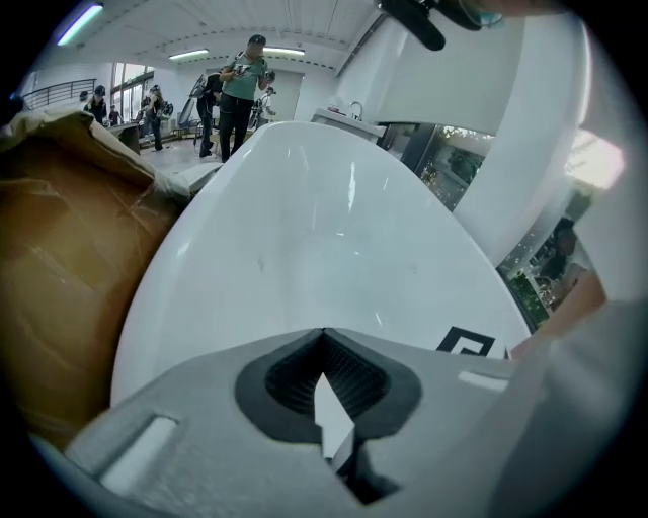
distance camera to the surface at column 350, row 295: 63.2 centimeters
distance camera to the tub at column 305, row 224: 81.2 centimeters
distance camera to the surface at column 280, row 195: 69.3 centimeters
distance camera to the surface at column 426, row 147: 91.6 centimeters
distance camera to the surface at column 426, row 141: 88.9 centimeters
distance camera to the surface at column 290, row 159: 66.0 centimeters
